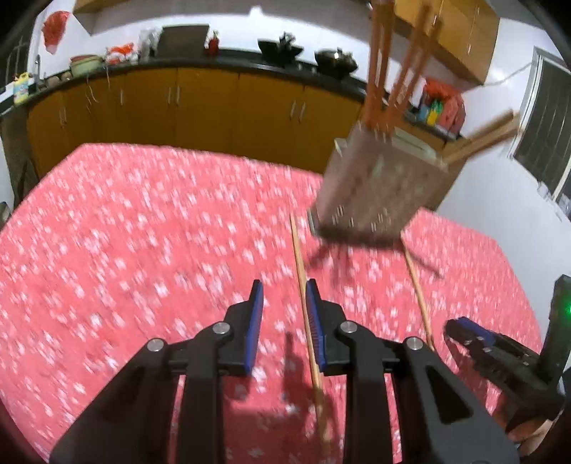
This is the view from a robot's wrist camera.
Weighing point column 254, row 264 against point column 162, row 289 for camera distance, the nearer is point column 162, row 289.
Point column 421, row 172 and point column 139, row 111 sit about 152.2 cm from each other.
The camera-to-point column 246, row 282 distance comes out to 19.7 cm.
